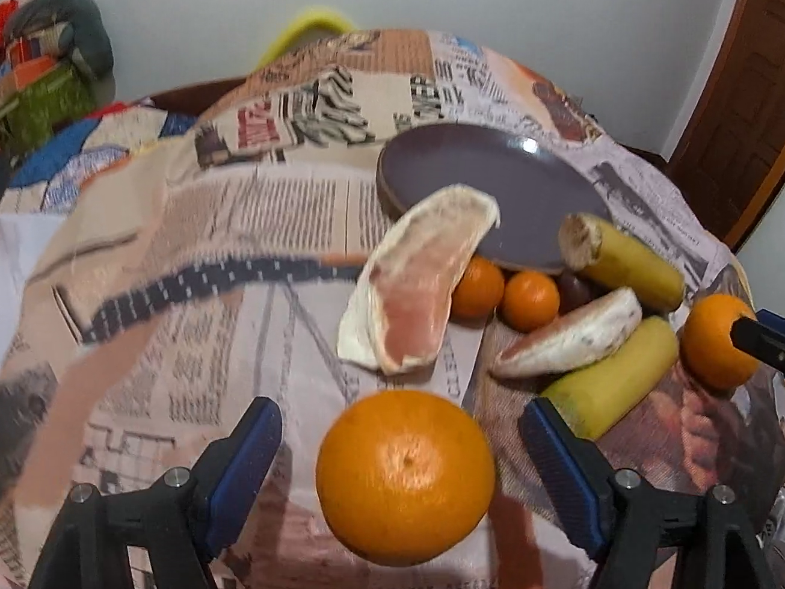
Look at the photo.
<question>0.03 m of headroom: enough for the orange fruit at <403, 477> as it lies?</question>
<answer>No.</answer>
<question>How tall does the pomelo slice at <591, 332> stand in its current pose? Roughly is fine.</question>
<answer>I'd say 0.04 m.</answer>
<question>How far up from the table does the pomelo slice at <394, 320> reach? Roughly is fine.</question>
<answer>It stands 0.04 m high.</answer>
